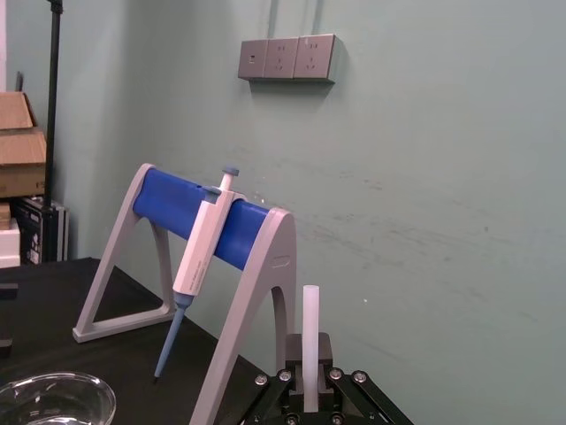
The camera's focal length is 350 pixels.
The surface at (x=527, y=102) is 48 cm above the table.
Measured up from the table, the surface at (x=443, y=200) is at 30 cm.
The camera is 33 cm above the table.
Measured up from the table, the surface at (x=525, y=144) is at 42 cm.
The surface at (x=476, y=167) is 37 cm above the table.
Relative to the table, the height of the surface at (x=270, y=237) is 25 cm.
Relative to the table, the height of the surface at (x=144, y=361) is 0 cm.
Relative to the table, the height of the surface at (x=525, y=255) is 25 cm.
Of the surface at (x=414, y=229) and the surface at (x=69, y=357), the surface at (x=414, y=229) is higher.
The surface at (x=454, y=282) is 17 cm above the table.
